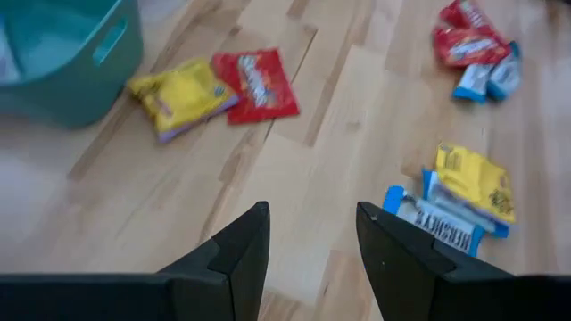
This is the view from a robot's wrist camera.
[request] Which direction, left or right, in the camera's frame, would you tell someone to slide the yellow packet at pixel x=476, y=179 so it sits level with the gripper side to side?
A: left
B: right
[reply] A
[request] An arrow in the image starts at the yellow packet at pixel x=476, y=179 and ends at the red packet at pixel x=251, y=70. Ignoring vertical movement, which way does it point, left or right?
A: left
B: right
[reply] A
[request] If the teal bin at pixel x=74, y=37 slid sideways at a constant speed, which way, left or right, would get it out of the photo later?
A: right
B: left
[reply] A
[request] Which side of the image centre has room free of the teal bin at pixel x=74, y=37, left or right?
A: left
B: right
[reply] B
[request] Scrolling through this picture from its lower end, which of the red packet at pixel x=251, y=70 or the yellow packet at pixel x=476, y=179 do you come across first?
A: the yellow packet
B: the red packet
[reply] A
